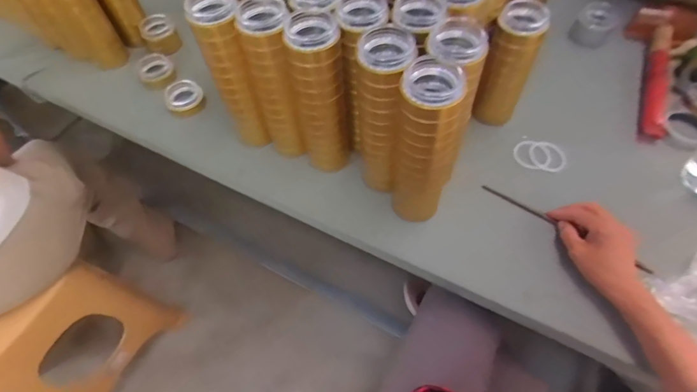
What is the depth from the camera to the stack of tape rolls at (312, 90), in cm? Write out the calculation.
Opposite edges: (309, 10), (324, 171)
Actual size across the line of sight ≈ 23.0 cm
Apparent size = √((324 − 309)² + (171 − 10)²) = 162 px
Focal length ≈ 390 px
Distance from the camera = focal length × actual size / apparent size = 390 × 23.0 / 162 = 55.4 cm
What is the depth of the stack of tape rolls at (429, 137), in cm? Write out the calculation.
Opposite edges: (436, 58), (422, 221)
Actual size across the line of sight ≈ 21.0 cm
Apparent size = √((436 − 422)² + (221 − 58)²) = 164 px
Distance from the camera = focal length × actual size / apparent size = 390 × 21.0 / 164 = 49.9 cm
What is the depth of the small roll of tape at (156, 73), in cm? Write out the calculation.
Opposite edges: (137, 71), (175, 71)
Actual size across the line of sight ≈ 7.6 cm
Apparent size = 175 − 137 = 38 px
Distance from the camera = focal length × actual size / apparent size = 390 × 7.6 / 38 = 78.0 cm
